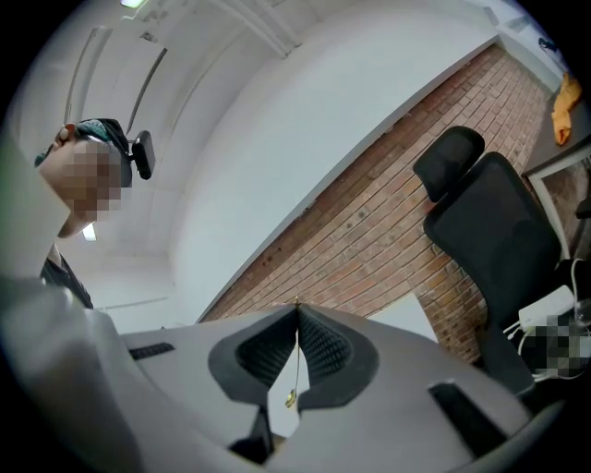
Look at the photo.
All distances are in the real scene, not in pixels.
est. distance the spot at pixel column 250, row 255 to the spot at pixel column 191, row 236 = 126.1 cm
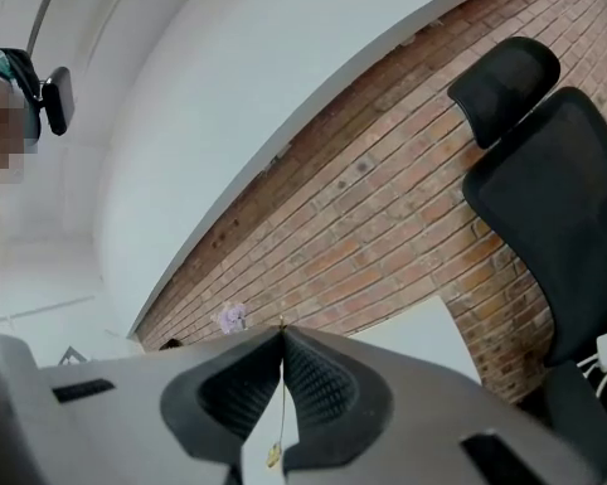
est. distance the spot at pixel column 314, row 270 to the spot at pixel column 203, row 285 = 70.7 cm
